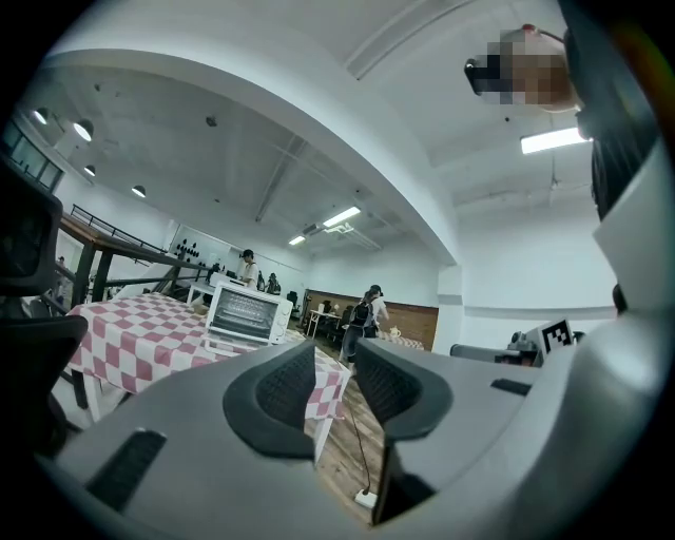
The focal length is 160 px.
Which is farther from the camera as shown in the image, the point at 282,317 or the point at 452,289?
the point at 452,289

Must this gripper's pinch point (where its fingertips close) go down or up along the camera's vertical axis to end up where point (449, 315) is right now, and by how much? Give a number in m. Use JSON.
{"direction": "down", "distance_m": 0.796}

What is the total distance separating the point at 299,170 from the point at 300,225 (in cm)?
271.2

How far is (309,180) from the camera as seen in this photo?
328.7cm

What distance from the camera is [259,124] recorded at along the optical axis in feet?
6.890

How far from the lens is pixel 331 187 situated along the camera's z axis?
3.342 metres

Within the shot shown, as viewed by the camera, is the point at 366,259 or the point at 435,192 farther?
the point at 366,259

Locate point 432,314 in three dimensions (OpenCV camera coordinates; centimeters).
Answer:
(186.5, 94.0, 270.0)

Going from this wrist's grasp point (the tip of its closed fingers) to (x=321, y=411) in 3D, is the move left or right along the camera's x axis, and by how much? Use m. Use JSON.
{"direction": "left", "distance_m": 0.079}

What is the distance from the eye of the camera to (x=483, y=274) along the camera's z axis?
203.6 cm

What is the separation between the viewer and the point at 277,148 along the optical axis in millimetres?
2029

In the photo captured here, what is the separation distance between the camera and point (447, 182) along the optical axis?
2189 millimetres

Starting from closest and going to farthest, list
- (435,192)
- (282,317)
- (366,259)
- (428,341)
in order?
(282,317), (435,192), (428,341), (366,259)

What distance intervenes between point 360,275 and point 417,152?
3.373 m

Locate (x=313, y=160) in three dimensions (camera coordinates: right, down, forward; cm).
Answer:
(-41.6, -201.5, 271.0)

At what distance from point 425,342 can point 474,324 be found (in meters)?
0.949

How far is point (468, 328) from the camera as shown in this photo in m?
2.066

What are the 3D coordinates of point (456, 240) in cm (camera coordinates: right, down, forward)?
(205.7, -42.5, 232.0)

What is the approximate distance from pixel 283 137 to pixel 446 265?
145.36 inches

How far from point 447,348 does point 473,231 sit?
6.883ft

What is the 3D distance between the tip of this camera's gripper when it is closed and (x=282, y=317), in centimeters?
84.4

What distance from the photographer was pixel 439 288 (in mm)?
2444

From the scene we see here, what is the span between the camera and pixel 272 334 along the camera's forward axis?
0.822m

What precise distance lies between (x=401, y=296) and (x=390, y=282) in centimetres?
47.2

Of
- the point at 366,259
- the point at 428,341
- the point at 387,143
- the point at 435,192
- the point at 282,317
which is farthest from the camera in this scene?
the point at 366,259

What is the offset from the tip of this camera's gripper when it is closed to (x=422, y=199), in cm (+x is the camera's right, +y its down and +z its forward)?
(97.7, -80.4, 148.9)

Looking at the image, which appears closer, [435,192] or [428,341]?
[435,192]
